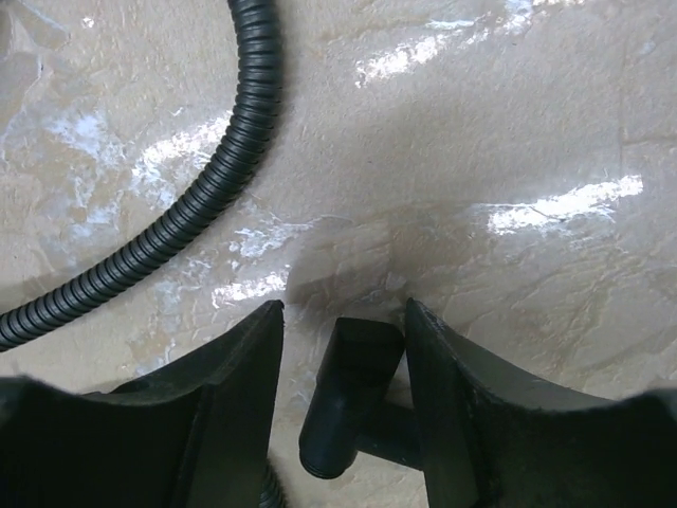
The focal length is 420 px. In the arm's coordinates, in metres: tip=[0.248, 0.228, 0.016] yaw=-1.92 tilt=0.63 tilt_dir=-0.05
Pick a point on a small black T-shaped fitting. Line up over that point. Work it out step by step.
Small black T-shaped fitting: at (353, 394)
Spot straight below the gripper: (346, 304)
Offset right in the picture ~ 0.007 m
Offset up in the picture ~ -0.024 m
Picture right, in the arm's axes = (cos(yaw), sin(yaw)) = (cos(-1.92), sin(-1.92)) = (-0.342, -0.940)
Picture up, in the arm's axes = (-sin(yaw), cos(yaw)) = (0.940, -0.342)
Move = offset right * picture right + offset up * picture up = 0.007 * (-0.342, -0.940) + (-0.024) * (0.940, -0.342) = (-0.025, 0.002) m
Goal = tip + move = (0.248, 0.228) + (-0.025, 0.002) = (0.223, 0.230) m
Length of the move = sqrt((-0.025)**2 + 0.002**2) = 0.025 m
Already lined up (within 0.02 m)? 0.025 >= 0.02, so no
